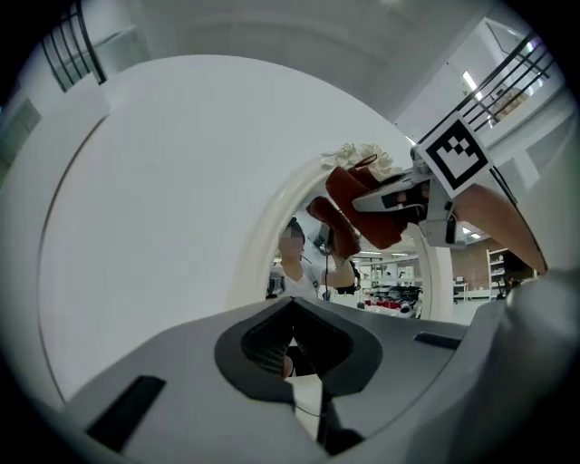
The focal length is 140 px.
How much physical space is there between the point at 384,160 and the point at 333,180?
19.6 cm

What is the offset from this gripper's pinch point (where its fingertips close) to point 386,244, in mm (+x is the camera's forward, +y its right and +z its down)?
(67, 132, -34)

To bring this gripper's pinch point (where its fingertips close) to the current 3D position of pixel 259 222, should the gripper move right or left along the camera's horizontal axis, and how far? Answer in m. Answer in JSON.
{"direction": "left", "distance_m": 0.053}

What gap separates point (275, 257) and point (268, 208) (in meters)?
0.07

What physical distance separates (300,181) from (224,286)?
0.20m

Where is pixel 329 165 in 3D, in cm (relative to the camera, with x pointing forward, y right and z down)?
(24.3, 7.4, -12.6)

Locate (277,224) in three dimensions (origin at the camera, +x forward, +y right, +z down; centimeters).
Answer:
(19.4, -1.9, -0.9)

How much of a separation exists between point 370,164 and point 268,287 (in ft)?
1.09

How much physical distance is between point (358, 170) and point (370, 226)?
8.8cm

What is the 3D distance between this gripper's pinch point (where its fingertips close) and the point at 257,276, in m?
0.08

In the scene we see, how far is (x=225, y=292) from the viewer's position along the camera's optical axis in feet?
0.54

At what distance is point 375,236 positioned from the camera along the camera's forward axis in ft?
0.63

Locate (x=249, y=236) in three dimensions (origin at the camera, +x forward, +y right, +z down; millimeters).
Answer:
(186, -58, 9)

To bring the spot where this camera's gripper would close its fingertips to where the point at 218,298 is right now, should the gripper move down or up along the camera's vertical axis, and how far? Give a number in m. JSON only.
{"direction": "down", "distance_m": 0.038}

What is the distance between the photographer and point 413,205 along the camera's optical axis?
136 millimetres

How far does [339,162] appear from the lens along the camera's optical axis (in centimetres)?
25.4

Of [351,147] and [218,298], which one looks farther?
[351,147]

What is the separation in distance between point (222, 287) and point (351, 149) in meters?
0.35

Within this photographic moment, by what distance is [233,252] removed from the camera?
0.18 metres

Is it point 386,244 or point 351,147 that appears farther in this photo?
point 351,147

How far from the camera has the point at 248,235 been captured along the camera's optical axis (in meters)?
0.19

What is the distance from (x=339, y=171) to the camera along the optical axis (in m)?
0.20

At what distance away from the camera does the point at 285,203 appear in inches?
8.09

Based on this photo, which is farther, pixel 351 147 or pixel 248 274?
pixel 351 147

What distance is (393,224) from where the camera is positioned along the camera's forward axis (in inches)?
6.55
